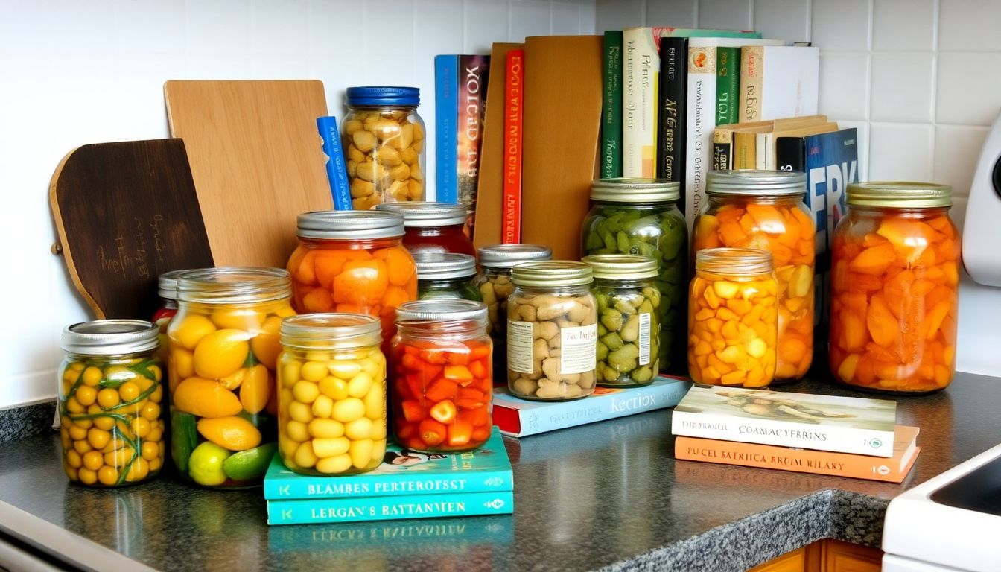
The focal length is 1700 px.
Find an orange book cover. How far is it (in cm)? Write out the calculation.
Position in the image: (806, 456)
Opposite edges: (675, 450), (915, 459)
Size in pixels = √((915 - 675)² + (459 - 450)²) = 240 px
Real size ≈ 18.9 cm
Depth = focal length · real size / size in pixels = 1700 · 18.9 / 240 = 133.9 cm
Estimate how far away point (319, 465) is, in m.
1.233
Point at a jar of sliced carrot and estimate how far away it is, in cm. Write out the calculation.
Position in the image: (777, 234)
Opposite edges: (739, 170), (808, 369)
Size in pixels = √((808 - 739)² + (369 - 170)²) = 211 px
Real size ≈ 19.1 cm
Depth = focal length · real size / size in pixels = 1700 · 19.1 / 211 = 153.9 cm
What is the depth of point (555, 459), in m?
1.368
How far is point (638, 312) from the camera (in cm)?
147.5
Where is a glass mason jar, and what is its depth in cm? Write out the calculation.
Position in the image: (226, 374)
Opposite edges: (217, 486), (233, 267)
Size in pixels = √((233 - 217)² + (486 - 267)²) = 220 px
Real size ≈ 16.7 cm
Depth = focal length · real size / size in pixels = 1700 · 16.7 / 220 = 129.0 cm
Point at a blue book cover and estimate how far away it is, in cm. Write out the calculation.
Position in the image: (402, 475)
Opposite edges: (264, 487), (509, 465)
Size in pixels = √((509 - 264)² + (487 - 465)²) = 246 px
Real size ≈ 17.9 cm
Depth = focal length · real size / size in pixels = 1700 · 17.9 / 246 = 123.7 cm
